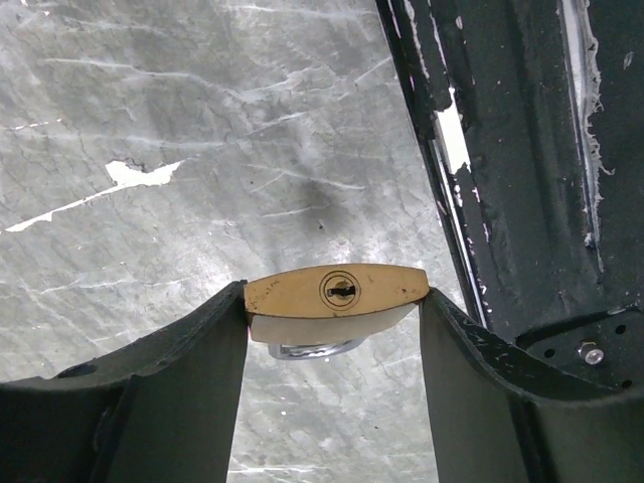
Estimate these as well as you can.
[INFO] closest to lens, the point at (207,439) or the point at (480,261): The point at (207,439).
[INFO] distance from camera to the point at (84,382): 0.069 m.
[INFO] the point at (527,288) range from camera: 0.221 m.
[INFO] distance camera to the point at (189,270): 0.218 m.
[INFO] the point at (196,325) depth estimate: 0.105 m.
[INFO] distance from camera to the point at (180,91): 0.187 m.
